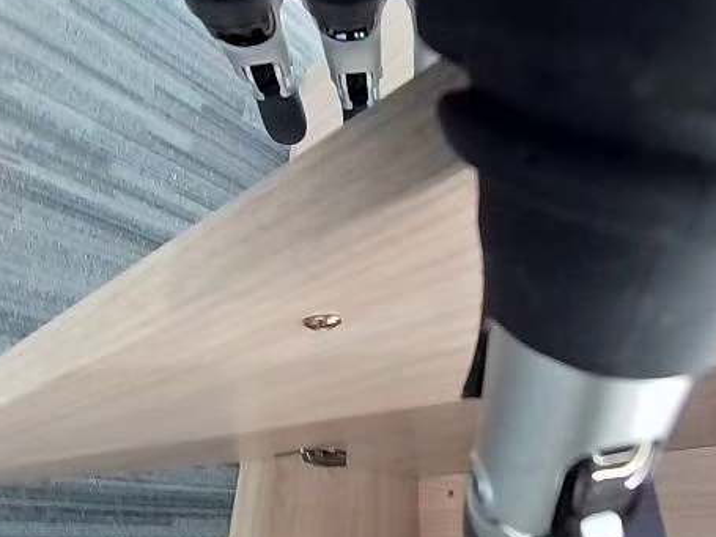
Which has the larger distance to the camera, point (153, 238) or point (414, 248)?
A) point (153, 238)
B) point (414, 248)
A)

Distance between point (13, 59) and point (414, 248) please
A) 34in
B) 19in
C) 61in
A)

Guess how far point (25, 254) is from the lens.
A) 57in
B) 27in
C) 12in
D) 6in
B)

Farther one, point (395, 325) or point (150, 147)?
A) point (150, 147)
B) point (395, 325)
A)

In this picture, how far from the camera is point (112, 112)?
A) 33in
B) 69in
A)

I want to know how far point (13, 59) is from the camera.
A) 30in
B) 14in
A)

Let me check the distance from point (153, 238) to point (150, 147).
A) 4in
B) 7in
B)

